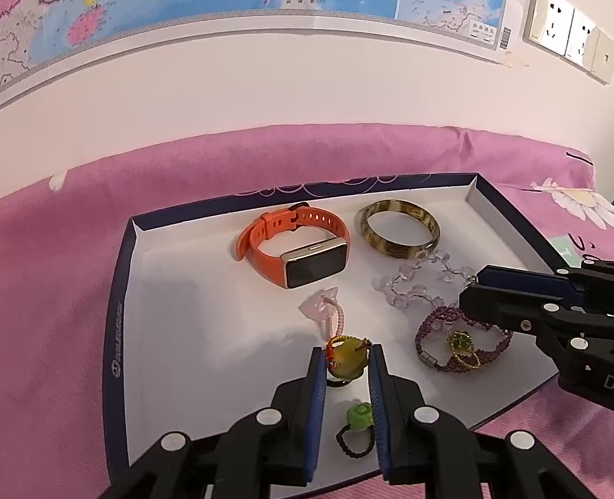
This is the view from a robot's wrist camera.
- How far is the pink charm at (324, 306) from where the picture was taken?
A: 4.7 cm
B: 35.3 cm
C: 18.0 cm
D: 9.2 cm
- C
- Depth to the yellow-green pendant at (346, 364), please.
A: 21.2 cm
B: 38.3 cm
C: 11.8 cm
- C
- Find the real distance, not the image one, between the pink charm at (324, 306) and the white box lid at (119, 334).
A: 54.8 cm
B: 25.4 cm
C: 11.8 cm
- C
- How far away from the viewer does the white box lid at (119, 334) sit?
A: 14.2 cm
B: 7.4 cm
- A
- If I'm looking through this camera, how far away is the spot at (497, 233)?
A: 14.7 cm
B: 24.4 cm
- B
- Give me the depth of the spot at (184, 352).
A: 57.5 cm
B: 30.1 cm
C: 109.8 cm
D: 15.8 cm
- D
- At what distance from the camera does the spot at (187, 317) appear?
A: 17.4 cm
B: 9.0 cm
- A
